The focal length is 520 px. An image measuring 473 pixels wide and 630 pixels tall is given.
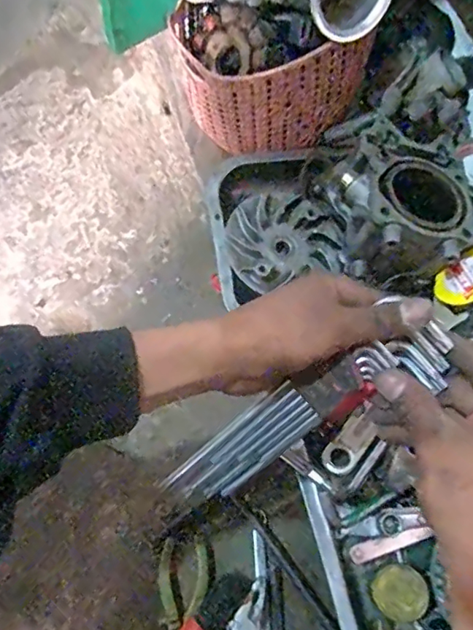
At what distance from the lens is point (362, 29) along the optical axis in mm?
455

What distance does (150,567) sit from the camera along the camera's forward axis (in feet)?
1.694

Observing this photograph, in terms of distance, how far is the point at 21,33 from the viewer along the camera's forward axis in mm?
751

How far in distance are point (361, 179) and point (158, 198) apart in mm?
311

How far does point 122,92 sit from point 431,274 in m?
0.494

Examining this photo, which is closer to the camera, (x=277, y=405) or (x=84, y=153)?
(x=277, y=405)

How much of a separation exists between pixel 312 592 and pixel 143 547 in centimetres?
17.6

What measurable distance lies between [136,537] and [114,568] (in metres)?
0.037

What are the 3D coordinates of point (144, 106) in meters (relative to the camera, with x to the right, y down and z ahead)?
(-0.127, -0.288, 0.729)

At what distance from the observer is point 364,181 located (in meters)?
0.453

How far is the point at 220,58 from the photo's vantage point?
1.614ft

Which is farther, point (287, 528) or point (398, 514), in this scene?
point (287, 528)

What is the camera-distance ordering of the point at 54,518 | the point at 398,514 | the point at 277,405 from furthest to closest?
the point at 54,518
the point at 398,514
the point at 277,405

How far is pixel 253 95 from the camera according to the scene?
46.1 centimetres

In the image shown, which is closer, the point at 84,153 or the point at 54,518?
the point at 54,518

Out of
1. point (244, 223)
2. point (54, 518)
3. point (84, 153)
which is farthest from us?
point (84, 153)

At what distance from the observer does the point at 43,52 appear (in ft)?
2.431

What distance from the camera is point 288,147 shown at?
0.521 meters

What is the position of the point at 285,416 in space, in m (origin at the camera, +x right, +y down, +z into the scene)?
(0.032, 0.067, 0.345)

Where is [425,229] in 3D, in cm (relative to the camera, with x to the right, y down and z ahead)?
(15.3, -6.9, 44.1)

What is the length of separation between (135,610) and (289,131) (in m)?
0.489

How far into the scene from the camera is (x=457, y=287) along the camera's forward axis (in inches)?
18.44

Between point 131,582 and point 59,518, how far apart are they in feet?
0.327
